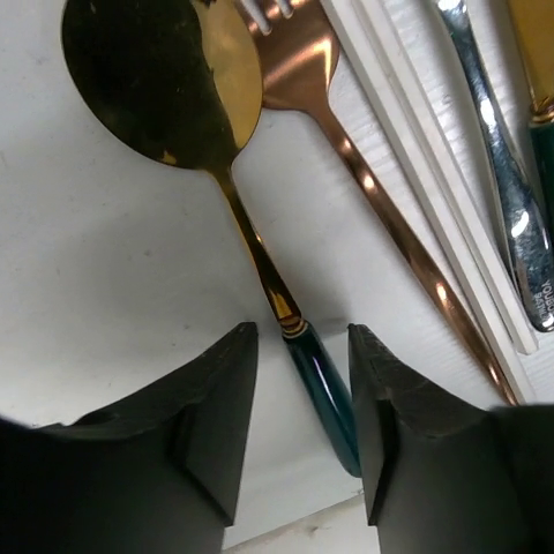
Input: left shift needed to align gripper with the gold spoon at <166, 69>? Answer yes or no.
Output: yes
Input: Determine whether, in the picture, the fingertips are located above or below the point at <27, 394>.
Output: above
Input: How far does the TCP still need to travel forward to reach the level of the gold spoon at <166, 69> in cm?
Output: 2.0
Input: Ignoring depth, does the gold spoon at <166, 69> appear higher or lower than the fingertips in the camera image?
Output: higher
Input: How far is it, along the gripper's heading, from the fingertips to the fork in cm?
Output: 2.7
